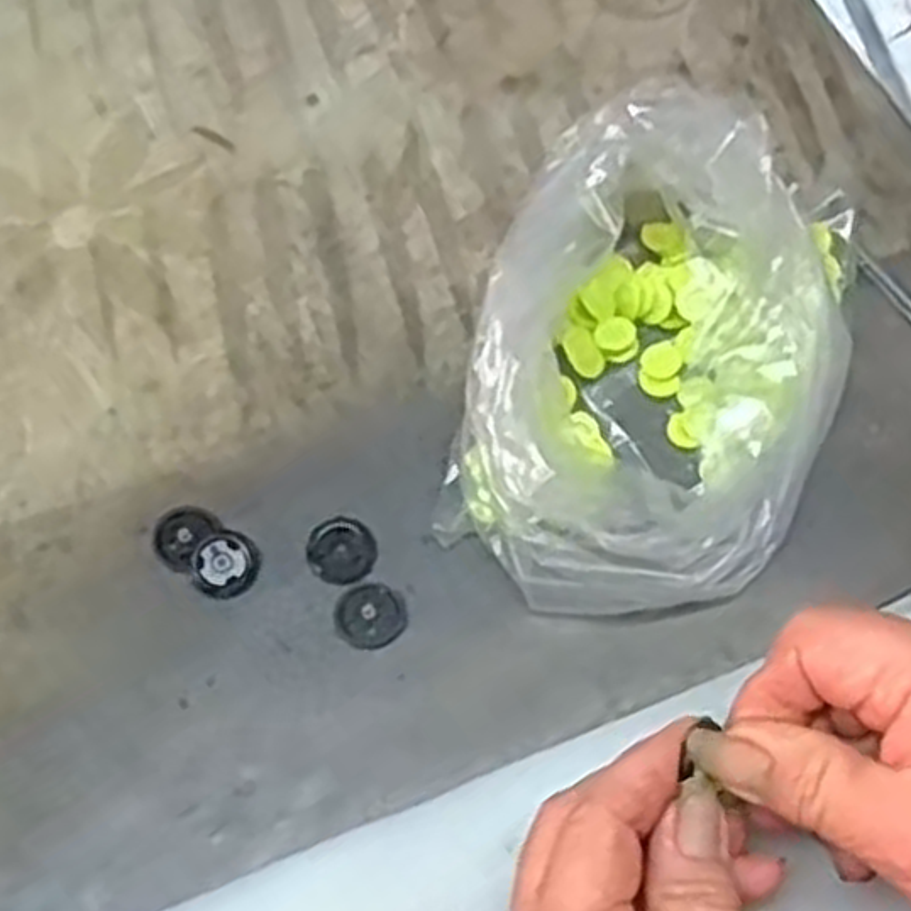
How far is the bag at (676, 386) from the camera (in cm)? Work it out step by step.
Endpoints: (649, 85), (649, 612)
True span ≈ 15.4 cm
Apparent span = 612 - 85 = 527 px
Focal length ≈ 1240 px
Depth = focal length · true span / apparent span = 1240 · 15.4 / 527 = 36.2 cm
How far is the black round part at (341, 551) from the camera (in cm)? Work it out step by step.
Endpoints: (304, 551), (378, 551)
True span ≈ 2.2 cm
Apparent span = 378 - 304 = 74 px
Depth = focal length · true span / apparent span = 1240 · 2.2 / 74 = 36.9 cm
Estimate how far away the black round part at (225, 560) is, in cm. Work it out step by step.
Endpoints: (224, 528), (224, 600)
True span ≈ 2.1 cm
Apparent span = 600 - 528 = 72 px
Depth = focal length · true span / apparent span = 1240 · 2.1 / 72 = 36.2 cm
